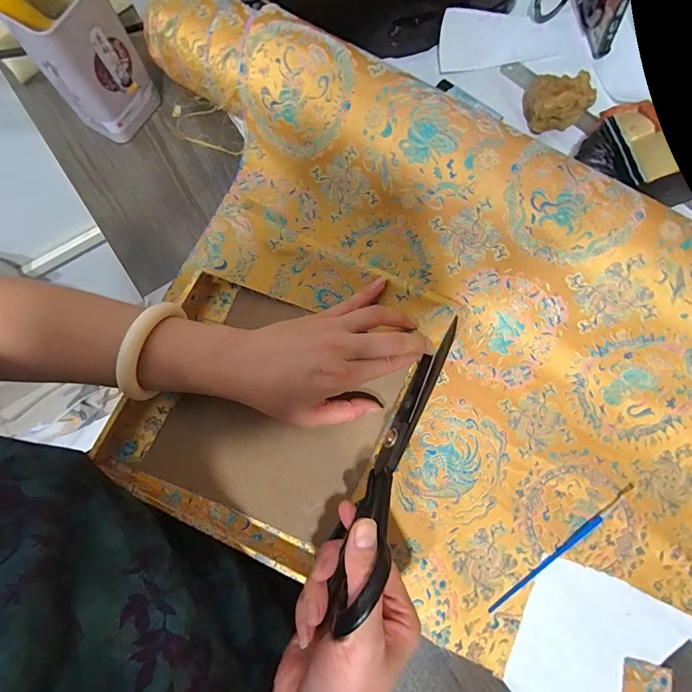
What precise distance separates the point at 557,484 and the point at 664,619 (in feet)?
0.420

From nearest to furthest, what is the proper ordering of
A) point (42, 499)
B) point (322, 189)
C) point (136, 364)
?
point (42, 499) → point (136, 364) → point (322, 189)

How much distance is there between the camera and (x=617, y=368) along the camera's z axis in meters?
0.335

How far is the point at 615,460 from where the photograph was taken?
33.7cm

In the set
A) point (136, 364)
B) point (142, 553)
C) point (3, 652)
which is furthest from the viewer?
point (136, 364)

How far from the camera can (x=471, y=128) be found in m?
0.308

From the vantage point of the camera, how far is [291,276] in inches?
13.81

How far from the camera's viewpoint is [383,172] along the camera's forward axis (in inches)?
13.23

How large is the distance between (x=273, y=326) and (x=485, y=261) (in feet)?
0.652

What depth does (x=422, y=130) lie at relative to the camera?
0.312 metres

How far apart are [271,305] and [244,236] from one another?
67 mm

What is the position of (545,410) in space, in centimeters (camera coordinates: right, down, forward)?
(18.4, 5.9, 34.6)

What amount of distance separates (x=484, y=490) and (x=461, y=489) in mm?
21

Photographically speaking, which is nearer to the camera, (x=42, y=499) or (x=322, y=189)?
(x=42, y=499)

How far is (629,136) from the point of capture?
353mm

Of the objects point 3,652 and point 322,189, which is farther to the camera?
point 322,189

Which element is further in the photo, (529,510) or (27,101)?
(27,101)

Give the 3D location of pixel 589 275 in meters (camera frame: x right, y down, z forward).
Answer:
(0.201, -0.059, 0.310)

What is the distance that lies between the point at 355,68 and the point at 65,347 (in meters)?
0.318

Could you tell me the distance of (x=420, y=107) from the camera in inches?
12.29

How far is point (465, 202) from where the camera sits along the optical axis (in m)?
0.320

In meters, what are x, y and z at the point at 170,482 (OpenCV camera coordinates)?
(-0.150, 0.117, 0.322)

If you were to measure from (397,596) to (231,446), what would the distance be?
0.175m
